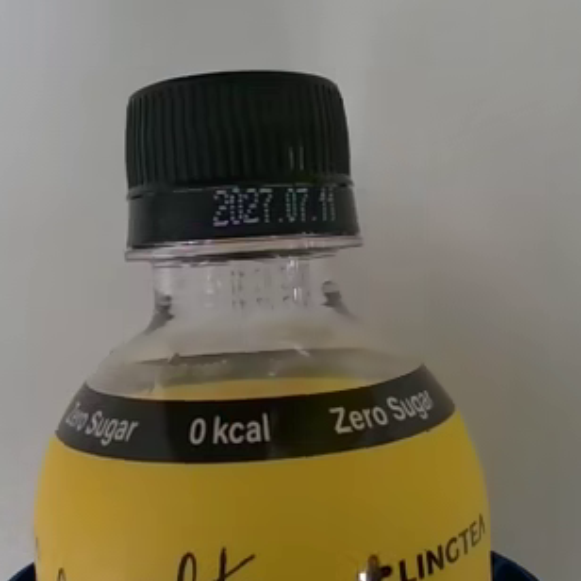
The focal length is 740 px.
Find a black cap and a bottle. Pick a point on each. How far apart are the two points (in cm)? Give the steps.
Black cap: at (236, 151), depth: about 9.8 cm
Bottle: at (265, 580), depth: about 8.4 cm
Offset across the image: about 5.2 cm
Depth offset = 9.8 - 8.4 = 1.4 cm
Straight-line distance = sqrt(offset across the image^2 + depth offset^2) = sqrt(5.2^2 + 1.4^2) = 5.4 cm
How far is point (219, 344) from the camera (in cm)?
9.9
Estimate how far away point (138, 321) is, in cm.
15.4
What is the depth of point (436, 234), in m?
0.144
